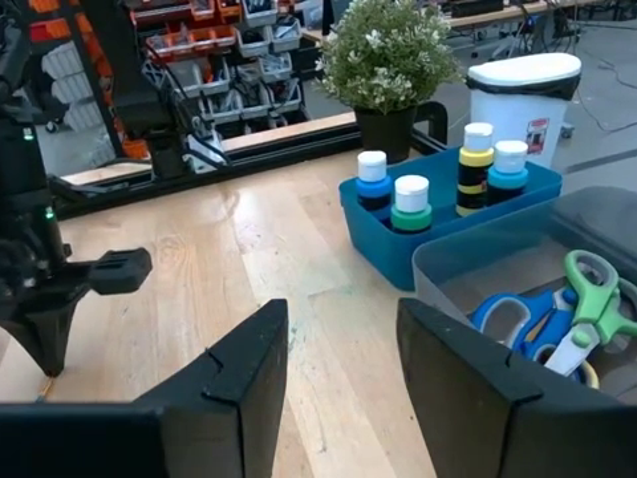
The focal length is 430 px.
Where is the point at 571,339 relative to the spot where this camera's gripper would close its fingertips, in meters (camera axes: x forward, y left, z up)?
(0.168, -0.154, -0.044)

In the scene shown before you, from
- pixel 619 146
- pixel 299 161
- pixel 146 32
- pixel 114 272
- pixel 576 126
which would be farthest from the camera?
pixel 576 126

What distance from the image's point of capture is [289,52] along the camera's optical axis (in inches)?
82.51

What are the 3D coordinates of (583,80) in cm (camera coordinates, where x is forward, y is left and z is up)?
(356.5, -214.1, 128.6)

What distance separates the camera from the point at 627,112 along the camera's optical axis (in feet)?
9.507

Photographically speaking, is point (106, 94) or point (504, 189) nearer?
point (504, 189)

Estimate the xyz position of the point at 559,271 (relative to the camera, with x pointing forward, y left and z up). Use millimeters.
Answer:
(395, -216, -29)

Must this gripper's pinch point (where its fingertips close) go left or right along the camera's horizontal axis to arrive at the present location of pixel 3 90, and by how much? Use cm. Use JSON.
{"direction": "left", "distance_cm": 20.4}

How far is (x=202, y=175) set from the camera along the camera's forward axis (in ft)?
2.089

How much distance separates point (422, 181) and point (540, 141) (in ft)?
6.176

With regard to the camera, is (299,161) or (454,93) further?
(454,93)

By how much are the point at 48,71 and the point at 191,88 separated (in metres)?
0.880

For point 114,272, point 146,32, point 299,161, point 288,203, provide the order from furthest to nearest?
point 146,32
point 299,161
point 288,203
point 114,272

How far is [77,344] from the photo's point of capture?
38.1cm

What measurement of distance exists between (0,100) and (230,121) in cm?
203.7

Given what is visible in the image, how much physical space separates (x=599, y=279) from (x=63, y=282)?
406mm

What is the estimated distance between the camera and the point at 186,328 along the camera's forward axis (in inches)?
15.15

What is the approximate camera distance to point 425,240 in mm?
361

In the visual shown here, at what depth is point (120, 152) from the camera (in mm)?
2491

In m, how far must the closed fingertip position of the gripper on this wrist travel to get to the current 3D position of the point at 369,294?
0.294

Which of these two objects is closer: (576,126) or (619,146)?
(619,146)

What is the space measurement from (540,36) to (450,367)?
122.18 inches

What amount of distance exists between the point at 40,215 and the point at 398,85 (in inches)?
15.82

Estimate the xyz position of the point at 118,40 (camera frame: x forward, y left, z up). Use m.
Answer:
(0.496, 0.237, 0.235)

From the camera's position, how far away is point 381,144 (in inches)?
24.06

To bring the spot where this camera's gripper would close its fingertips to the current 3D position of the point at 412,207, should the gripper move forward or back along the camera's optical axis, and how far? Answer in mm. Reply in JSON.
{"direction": "forward", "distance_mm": 246}

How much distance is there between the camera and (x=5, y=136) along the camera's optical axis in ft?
0.887
